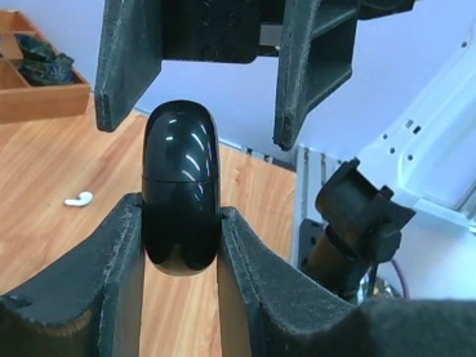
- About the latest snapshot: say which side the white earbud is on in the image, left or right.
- left
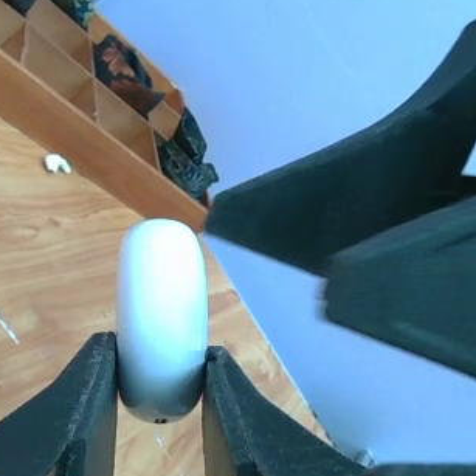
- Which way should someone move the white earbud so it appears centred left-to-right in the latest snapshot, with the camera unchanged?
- right
